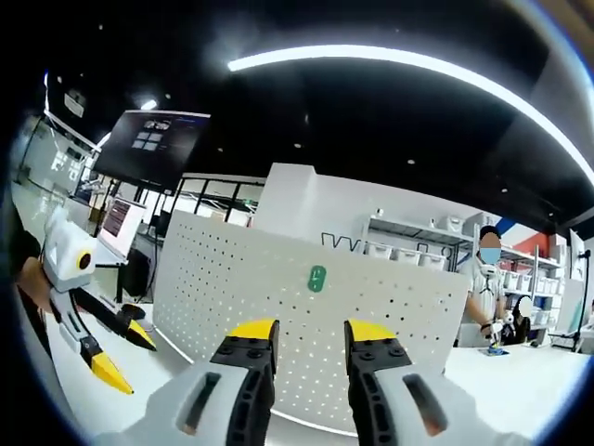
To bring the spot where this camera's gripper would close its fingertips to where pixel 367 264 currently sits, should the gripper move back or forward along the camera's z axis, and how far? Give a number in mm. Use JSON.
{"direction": "forward", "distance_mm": 178}

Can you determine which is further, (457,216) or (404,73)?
(457,216)

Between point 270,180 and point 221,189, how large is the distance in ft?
5.905

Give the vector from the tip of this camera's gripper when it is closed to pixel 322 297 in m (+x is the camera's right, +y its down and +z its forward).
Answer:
(0.013, 0.060, 0.183)

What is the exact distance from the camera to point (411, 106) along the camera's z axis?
1.583m

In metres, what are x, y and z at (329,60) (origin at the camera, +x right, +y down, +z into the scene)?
(0.203, -1.617, 1.387)

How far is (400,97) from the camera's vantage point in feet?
5.028

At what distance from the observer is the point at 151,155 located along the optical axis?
0.545 m

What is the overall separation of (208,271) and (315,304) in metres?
0.243

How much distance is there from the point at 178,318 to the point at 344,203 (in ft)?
9.242

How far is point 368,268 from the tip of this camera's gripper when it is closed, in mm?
196

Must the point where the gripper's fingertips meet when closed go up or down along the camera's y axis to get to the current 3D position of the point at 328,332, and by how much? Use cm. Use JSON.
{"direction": "down", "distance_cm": 11.8}

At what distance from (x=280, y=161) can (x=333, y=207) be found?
1.229 m

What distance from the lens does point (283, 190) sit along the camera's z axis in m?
3.054

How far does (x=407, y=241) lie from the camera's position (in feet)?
8.664

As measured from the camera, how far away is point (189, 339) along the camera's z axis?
35.6cm

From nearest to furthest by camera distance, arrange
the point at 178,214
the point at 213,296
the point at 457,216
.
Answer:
the point at 213,296 → the point at 178,214 → the point at 457,216

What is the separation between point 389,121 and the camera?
189.3 cm

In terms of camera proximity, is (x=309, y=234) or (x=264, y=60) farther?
(x=309, y=234)

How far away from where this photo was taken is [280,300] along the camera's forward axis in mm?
328

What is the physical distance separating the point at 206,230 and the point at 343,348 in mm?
376

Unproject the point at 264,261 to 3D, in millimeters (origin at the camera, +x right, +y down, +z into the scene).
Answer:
(-81, 62, 353)

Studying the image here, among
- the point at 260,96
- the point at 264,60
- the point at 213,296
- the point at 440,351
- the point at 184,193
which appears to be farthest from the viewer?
the point at 184,193

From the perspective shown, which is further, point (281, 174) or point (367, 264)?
point (281, 174)

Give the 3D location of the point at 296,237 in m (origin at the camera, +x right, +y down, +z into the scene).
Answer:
(-0.165, 0.139, 2.828)

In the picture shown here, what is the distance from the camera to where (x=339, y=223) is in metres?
2.912

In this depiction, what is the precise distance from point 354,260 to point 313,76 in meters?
2.093
